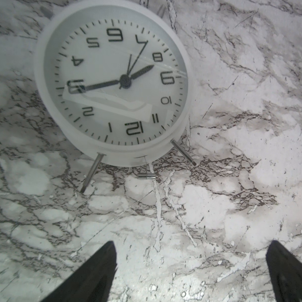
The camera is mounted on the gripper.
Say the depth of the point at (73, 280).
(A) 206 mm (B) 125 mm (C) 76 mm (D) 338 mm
C

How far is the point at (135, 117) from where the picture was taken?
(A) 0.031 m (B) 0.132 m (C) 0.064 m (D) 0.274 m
B

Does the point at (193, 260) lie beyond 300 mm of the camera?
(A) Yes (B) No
B

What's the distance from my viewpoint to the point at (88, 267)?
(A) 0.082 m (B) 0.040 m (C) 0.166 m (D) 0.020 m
A

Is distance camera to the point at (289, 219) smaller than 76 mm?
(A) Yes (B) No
B

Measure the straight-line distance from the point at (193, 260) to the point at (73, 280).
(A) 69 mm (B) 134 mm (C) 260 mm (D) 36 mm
B

